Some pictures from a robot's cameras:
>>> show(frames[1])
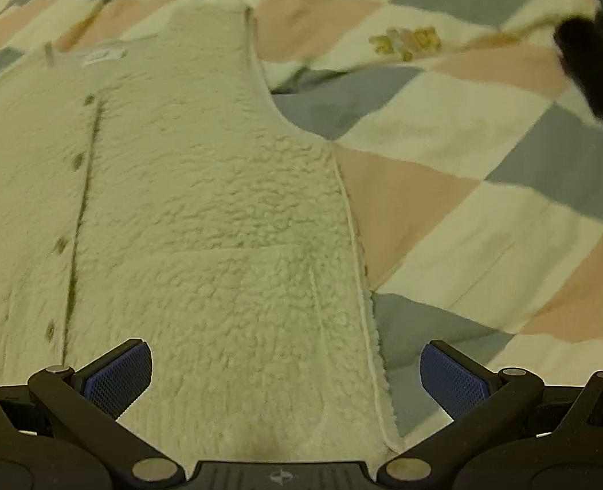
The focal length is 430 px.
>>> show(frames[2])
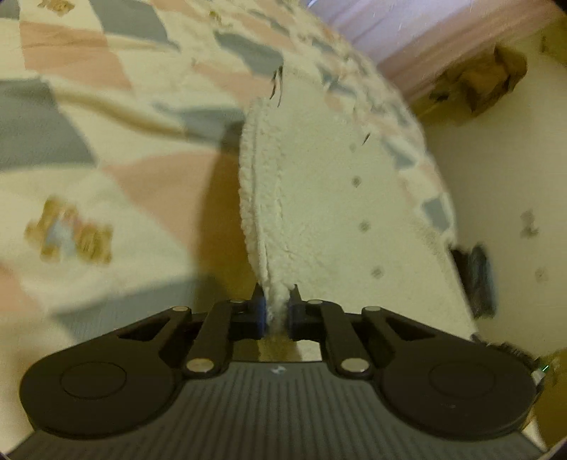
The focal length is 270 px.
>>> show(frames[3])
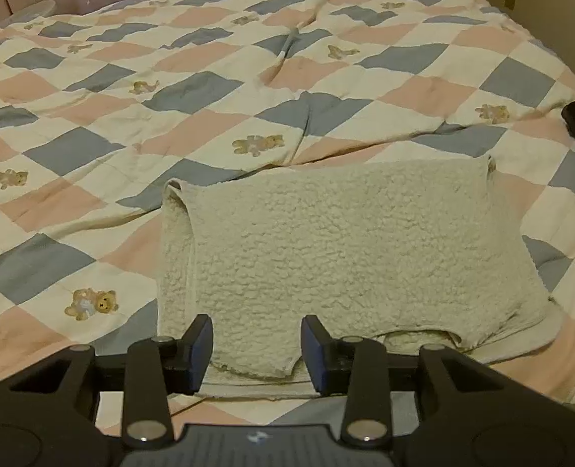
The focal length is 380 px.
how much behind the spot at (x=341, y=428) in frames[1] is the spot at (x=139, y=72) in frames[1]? approximately 7.1 in
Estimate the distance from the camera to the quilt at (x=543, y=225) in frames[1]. approximately 12.8 in
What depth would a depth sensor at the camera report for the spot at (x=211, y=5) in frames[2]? approximately 16.3 in
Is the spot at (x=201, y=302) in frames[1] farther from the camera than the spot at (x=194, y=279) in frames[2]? yep
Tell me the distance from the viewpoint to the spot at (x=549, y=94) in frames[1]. approximately 15.1 in
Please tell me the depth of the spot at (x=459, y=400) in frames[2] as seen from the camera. approximately 1.5 in
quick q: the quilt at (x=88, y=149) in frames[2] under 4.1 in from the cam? nope
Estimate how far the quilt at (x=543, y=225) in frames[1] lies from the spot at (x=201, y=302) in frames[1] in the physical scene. approximately 11.2 in
